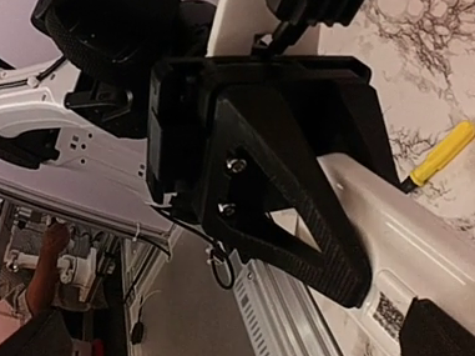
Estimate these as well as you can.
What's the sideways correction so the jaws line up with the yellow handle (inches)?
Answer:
For the yellow handle: 8.7in to the right.
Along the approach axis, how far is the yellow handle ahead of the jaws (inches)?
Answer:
10.1in along the approach axis.
